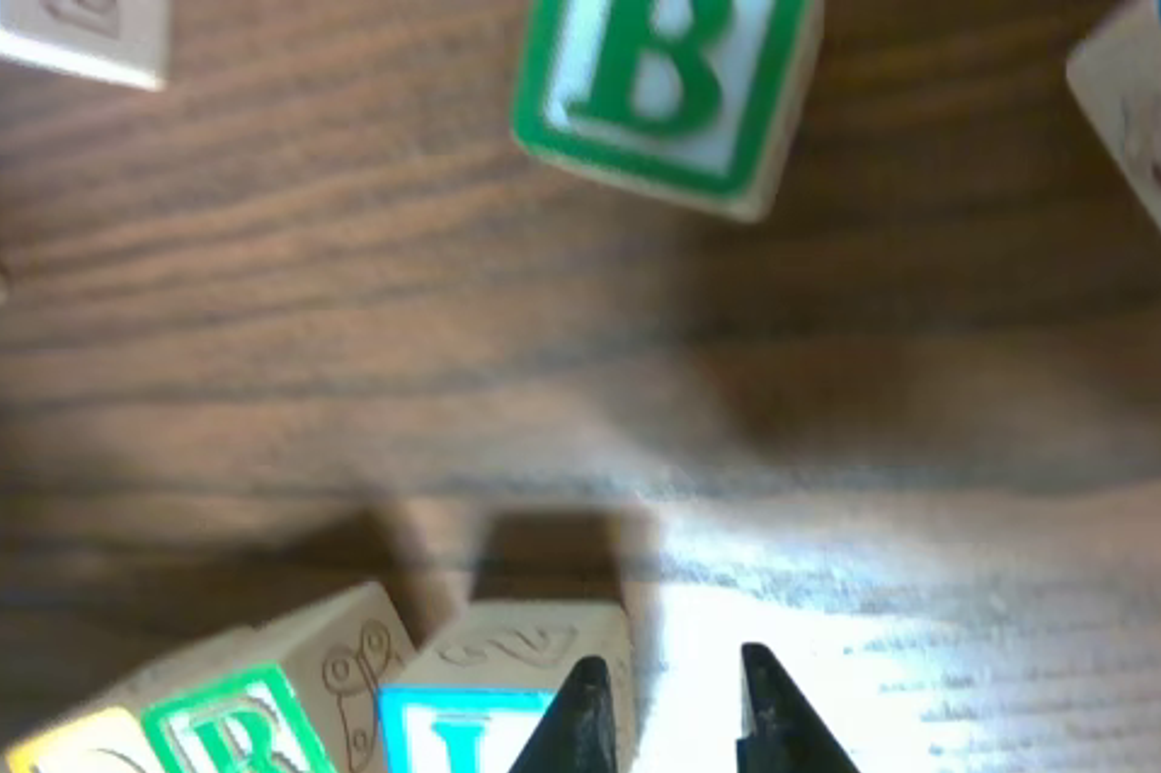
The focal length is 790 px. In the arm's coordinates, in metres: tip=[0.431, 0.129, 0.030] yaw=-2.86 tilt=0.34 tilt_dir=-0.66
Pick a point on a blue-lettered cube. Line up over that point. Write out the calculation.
Blue-lettered cube: pixel (461, 706)
Going straight down, the gripper lands at: (698, 606)
Error right in the picture ~ -0.029 m
Error up in the picture ~ -0.006 m
Picture right, in the arm's axes = (cos(yaw), sin(yaw)) = (cos(-2.86), sin(-2.86)) = (-0.961, -0.278)
Picture up, in the arm's axes = (-sin(yaw), cos(yaw)) = (0.278, -0.961)
Move = error right * picture right + error up * picture up = -0.029 * (-0.961, -0.278) + (-0.006) * (0.278, -0.961) = (0.026, 0.014) m
Target = tip + move = (0.431, 0.129) + (0.026, 0.014) = (0.457, 0.143) m
Distance to move = sqrt(0.026**2 + 0.014**2) = 0.030 m
Lined up before the move (within 0.02 m)? 0.030 >= 0.02, so no
